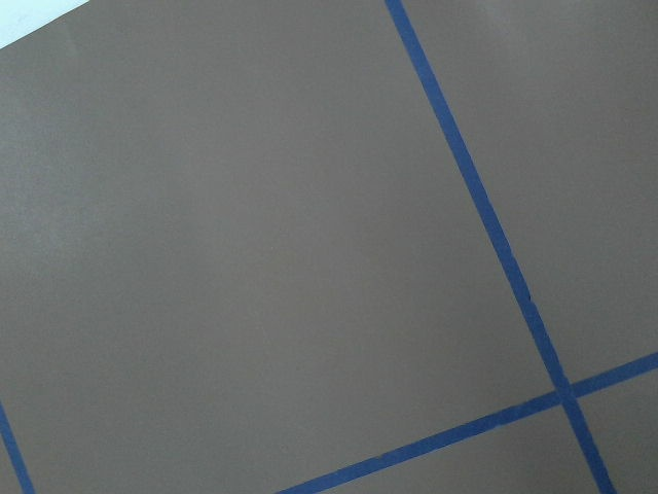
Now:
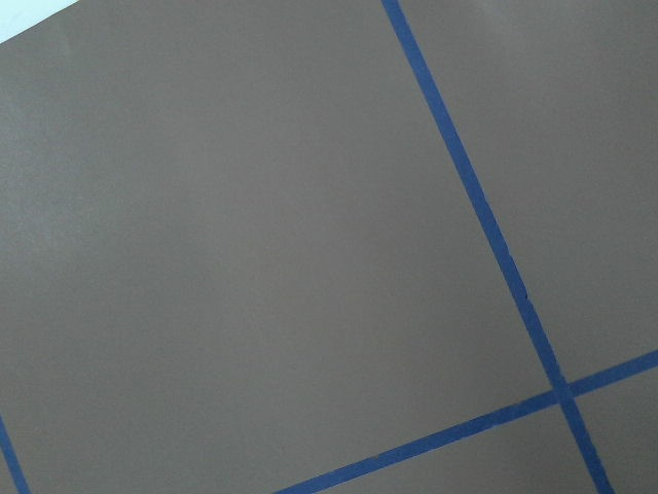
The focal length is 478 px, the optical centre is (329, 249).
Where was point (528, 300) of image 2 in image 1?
[531, 300]
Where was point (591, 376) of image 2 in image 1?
[594, 376]
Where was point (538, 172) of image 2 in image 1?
[541, 173]
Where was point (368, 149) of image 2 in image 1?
[372, 151]
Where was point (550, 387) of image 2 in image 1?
[553, 388]
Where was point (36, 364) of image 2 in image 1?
[41, 363]
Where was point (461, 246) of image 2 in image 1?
[464, 247]
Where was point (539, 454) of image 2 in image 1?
[542, 454]
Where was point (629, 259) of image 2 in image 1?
[632, 261]
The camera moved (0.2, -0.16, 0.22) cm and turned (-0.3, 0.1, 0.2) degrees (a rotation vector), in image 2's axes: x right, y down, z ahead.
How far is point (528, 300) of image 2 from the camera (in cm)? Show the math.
In image 1: (531, 300)
Lens distortion: small
Corrected for the turn = (531, 300) rotated by (0.3, -0.1, -0.2) degrees = (530, 297)
Disparity in y = 297 - 300 = -3 px, too small to triangulate
Depth ≈ 32.4 cm
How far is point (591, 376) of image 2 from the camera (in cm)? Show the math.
In image 1: (594, 376)
Lens distortion: small
Corrected for the turn = (594, 376) rotated by (0.3, -0.1, -0.2) degrees = (593, 372)
Disparity in y = 372 - 376 = -4 px, too small to triangulate
Depth ≈ 31.8 cm
